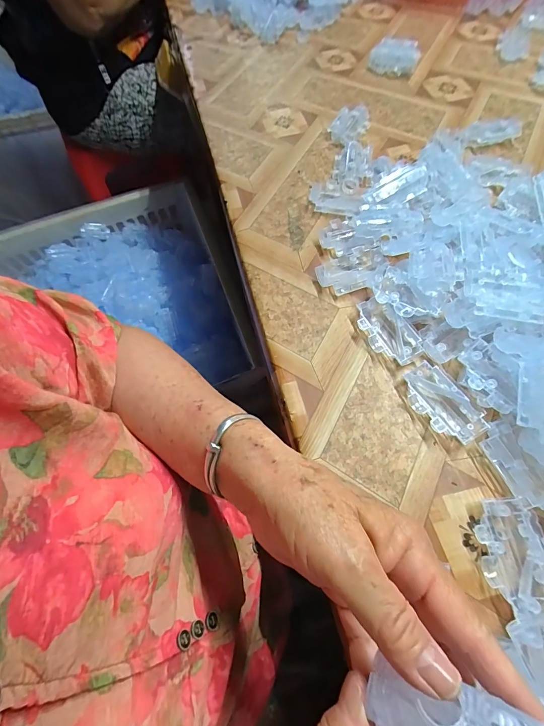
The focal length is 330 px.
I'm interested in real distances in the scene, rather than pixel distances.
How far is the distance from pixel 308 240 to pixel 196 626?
35.6 cm

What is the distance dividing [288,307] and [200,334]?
44.1cm

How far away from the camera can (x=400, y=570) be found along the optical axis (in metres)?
0.156

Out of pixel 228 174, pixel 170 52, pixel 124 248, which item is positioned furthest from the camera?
pixel 124 248

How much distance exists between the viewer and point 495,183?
1.187 ft

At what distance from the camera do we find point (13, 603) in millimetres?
151

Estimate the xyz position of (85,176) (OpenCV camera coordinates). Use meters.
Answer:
(-0.700, -0.698, 1.246)

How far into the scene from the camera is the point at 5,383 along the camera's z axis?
0.156 metres

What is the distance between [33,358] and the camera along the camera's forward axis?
0.190 metres

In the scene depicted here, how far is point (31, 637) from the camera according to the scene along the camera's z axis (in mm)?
154

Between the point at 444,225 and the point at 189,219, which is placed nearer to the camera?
the point at 444,225

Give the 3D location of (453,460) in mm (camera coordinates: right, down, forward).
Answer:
(139, 75, 255)

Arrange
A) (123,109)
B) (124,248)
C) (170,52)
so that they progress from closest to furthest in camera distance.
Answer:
(170,52), (123,109), (124,248)

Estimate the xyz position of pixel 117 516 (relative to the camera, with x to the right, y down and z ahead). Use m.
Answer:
(-0.094, 0.092, 0.201)

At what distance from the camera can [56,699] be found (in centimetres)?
15.6

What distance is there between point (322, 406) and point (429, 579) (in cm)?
14.5

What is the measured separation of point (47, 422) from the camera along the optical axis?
181 mm

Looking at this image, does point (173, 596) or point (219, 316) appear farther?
point (219, 316)

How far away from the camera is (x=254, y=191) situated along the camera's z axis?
1.291ft

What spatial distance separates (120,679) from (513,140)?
0.607 m

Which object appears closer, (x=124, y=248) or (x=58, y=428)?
(x=58, y=428)

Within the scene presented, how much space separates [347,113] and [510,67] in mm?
249

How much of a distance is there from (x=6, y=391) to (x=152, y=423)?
0.309 feet
